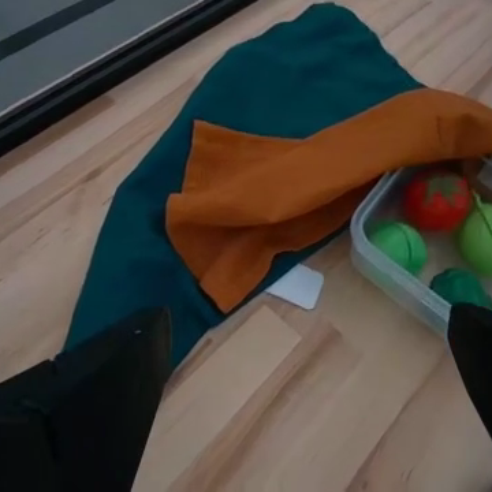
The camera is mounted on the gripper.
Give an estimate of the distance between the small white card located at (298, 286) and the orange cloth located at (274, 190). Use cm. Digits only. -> 8
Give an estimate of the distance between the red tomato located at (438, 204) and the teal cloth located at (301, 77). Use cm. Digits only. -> 20
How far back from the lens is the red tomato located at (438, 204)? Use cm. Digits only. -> 37
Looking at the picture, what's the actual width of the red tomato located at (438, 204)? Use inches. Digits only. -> 2
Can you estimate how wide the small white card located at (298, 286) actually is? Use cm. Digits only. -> 3
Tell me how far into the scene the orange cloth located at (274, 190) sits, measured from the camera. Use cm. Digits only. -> 36
